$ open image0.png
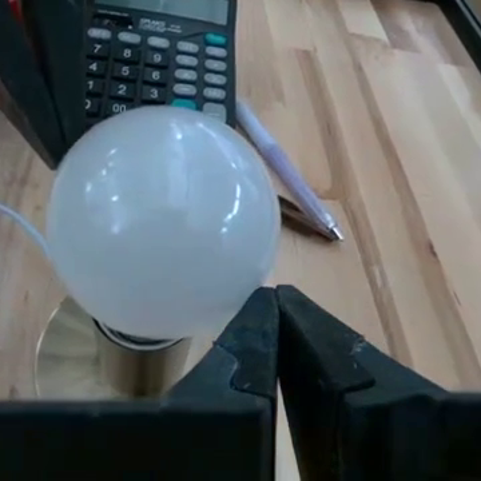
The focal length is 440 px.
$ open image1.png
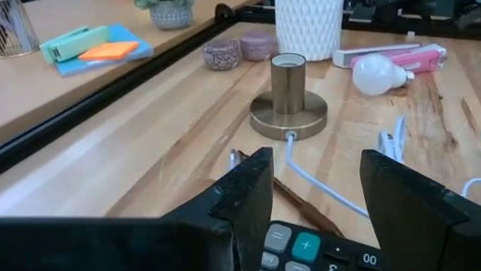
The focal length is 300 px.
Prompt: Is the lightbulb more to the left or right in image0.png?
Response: Left.

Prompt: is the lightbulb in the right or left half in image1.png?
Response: Right.

